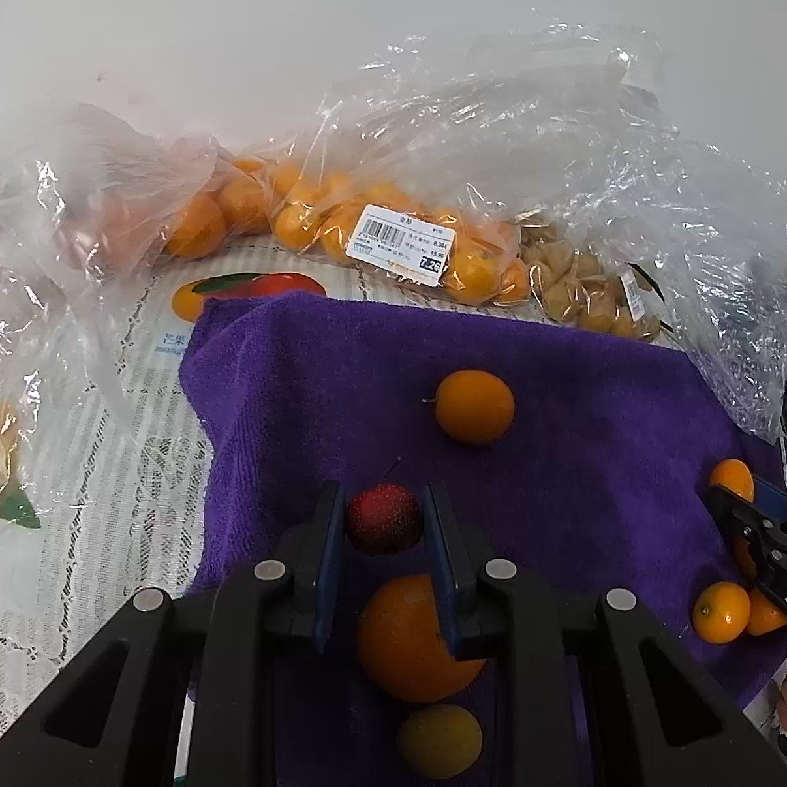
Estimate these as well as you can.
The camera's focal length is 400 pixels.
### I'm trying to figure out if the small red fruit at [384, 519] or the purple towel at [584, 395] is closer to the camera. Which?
the small red fruit

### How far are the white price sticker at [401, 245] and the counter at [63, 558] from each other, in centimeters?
around 23.1 centimeters

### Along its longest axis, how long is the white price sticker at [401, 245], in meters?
around 0.058 meters

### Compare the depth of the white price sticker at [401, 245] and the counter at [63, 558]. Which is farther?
the white price sticker

